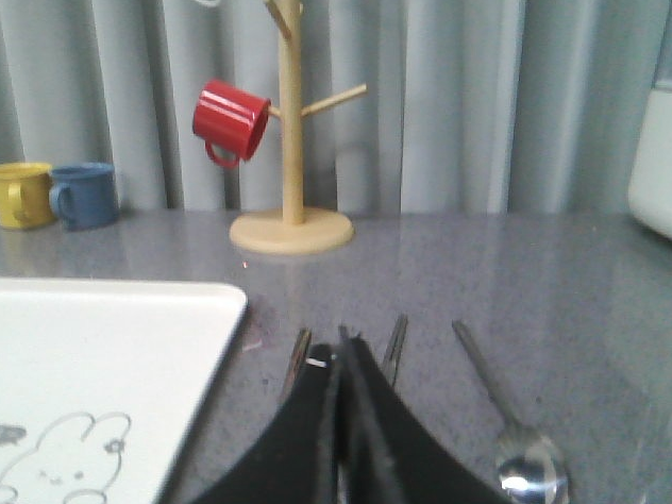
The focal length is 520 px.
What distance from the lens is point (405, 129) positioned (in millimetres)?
675

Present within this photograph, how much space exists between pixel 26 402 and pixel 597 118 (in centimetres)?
69.1

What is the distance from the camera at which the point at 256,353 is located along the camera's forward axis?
1.253 feet

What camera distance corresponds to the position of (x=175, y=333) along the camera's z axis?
15.96 inches

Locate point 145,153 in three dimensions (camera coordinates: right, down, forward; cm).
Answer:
(-25.8, -13.3, 70.7)

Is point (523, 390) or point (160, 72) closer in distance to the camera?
point (523, 390)

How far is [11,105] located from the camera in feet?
2.313

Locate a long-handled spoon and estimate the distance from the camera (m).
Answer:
(493, 392), 0.337 m

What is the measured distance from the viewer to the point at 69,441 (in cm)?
29.4

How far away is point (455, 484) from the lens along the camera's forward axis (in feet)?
0.214

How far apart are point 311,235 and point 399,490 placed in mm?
537

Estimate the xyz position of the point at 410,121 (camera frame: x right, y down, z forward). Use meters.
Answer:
(0.096, -0.167, 0.668)

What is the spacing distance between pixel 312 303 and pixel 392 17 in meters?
0.389

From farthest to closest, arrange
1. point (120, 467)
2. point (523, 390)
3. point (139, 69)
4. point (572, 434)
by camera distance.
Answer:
point (139, 69)
point (523, 390)
point (572, 434)
point (120, 467)

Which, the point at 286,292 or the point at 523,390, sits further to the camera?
the point at 286,292

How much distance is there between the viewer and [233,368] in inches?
14.33

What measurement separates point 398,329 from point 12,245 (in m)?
0.461

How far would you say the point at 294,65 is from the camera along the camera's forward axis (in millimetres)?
558
